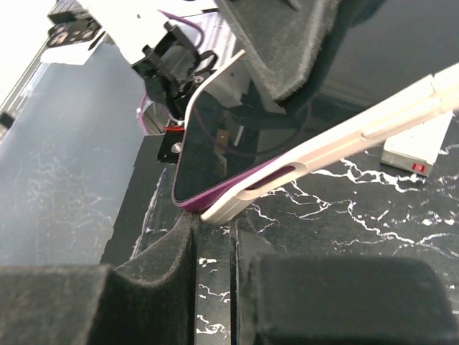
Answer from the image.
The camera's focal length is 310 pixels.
| measured fingertip distance to the phone seen at (257, 141) | 56 millimeters |
